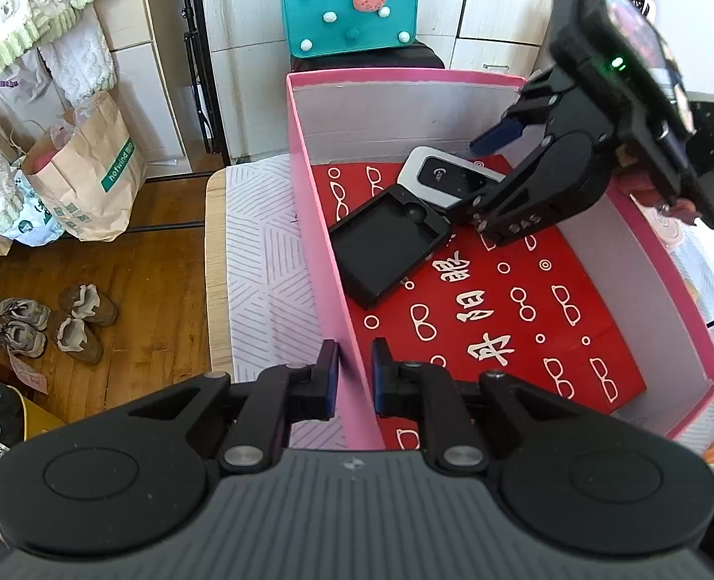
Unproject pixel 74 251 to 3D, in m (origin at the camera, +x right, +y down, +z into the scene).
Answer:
(-0.964, -0.111, 1.010)

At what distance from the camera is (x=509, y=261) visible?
0.885 ft

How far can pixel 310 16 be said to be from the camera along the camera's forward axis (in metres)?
0.610

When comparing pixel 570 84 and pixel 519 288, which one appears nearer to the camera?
pixel 570 84

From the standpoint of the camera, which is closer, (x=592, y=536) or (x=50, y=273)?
(x=592, y=536)

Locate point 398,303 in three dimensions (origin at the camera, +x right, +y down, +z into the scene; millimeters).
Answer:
(28, 9, 251)

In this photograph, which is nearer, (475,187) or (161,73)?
(475,187)

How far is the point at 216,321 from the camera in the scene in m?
0.243

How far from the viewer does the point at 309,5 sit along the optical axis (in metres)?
0.585

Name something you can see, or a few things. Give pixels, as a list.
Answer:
- pink box [319,232]

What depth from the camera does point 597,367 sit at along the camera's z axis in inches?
8.67

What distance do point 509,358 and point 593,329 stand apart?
0.250ft

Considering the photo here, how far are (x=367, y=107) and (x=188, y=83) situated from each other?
1.083 metres

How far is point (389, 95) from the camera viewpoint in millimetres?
256

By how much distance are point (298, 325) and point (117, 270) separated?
1.034 meters

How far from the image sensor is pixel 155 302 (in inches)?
37.54

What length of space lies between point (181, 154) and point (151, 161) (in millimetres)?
115

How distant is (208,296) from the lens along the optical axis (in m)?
0.254
